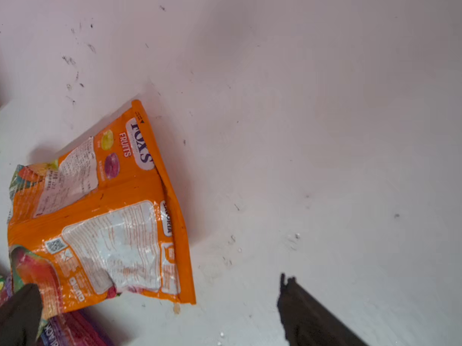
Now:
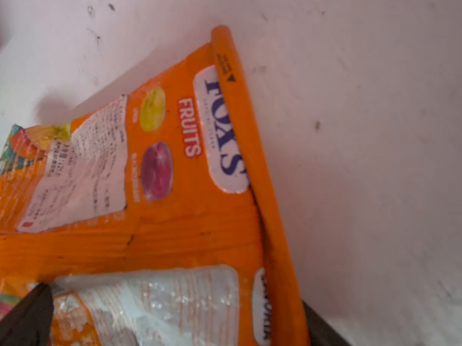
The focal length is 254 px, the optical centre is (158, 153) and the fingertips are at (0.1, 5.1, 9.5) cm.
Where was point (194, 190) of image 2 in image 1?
[129, 170]
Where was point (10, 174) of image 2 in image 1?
[22, 191]
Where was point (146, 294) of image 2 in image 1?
[111, 234]
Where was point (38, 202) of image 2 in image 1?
[43, 203]
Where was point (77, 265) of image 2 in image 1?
[74, 218]
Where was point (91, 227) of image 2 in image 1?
[81, 200]
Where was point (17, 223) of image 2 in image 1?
[32, 215]
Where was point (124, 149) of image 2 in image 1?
[94, 160]
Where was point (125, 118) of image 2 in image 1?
[93, 147]
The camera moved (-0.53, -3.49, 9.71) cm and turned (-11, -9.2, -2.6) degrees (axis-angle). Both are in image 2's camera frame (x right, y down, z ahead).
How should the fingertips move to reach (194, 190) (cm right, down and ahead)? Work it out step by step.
In image 1: (129, 170)
Lens distortion: small
Without the rotation = (129, 170) rotated by (11, 9.2, 2.6) degrees = (170, 121)
Shift in y = 121 - 190 = -69 px
Pixels from centre = 121 - 153 = -32 px
Depth = (focal length * move down - pixels from centre * move ahead) / shift = (254 * (-3.49) - (-32) * 9.71) / (-69) = (-886.46 - (-310.72)) / (-69) = -575.74 / (-69) = 8.3 cm
Right of the camera = (x - centre x) * depth / focal length = (194 - 158) * 8.3 / 254 = 1.2 cm
Down from the camera = (y - centre y) * depth / focal length = (190 - 153) * 8.3 / 254 = 1.2 cm
Offset = (right, down, depth) - fingertips = (1.2, 1.2, 8.3) - (0.1, 5.1, 9.5) = (1.1, -3.9, -1.2) cm
Would closing now pinch that exact spot? no
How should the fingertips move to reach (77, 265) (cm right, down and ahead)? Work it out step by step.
In image 1: (74, 218)
Lens distortion: small
Without the rotation = (74, 218) rotated by (11, 9.2, 2.6) degrees = (118, 164)
Shift in y = 164 - 265 = -101 px
Pixels from centre = 164 - 153 = 11 px
Depth = (focal length * move down - pixels from centre * move ahead) / shift = (254 * (-3.49) - 11 * 9.71) / (-101) = (-886.46 - 106.81) / (-101) = -993.27 / (-101) = 9.8 cm
Right of the camera ≈ -3.1 cm
Down from the camera ≈ 4.1 cm
Offset = (right, down, depth) - fingertips = (-3.1, 4.1, 9.8) - (0.1, 5.1, 9.5) = (-3.2, -1.0, 0.3) cm
Would closing now pinch that exact spot? maybe
